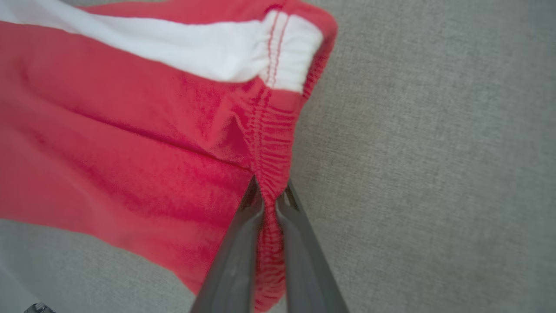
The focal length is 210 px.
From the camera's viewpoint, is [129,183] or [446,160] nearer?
[446,160]

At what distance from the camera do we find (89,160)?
0.135 meters

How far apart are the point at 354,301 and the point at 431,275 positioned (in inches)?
1.49

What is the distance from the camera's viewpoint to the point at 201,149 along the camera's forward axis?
120 millimetres

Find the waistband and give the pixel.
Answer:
(278, 143)

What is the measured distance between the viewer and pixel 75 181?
0.131 metres

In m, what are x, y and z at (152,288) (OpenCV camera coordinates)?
(-0.074, 0.080, 0.124)

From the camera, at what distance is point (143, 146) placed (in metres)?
0.129

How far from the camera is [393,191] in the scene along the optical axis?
0.101m

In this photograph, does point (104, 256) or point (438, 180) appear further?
point (104, 256)

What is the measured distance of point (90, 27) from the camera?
137 mm

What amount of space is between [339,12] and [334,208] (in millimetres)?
105

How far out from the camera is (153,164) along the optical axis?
0.414 feet

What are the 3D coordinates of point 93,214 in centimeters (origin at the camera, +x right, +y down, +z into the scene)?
(-11.6, 3.8, 13.1)

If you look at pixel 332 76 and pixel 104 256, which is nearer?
pixel 332 76

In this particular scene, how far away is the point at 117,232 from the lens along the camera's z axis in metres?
0.126

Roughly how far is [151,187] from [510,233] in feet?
0.602

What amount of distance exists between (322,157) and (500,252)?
9.1 centimetres
